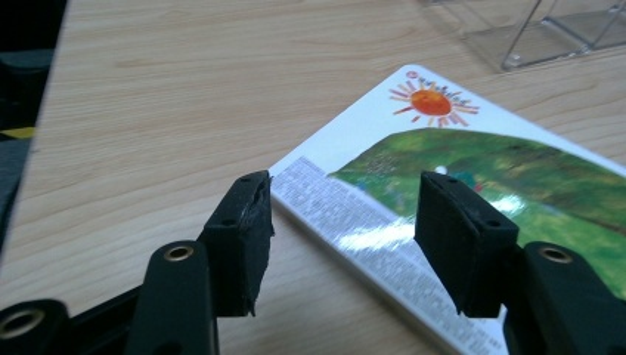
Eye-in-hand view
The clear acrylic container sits 25.0 cm from the camera.
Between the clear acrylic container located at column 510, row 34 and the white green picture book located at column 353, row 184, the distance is 20.5 cm.
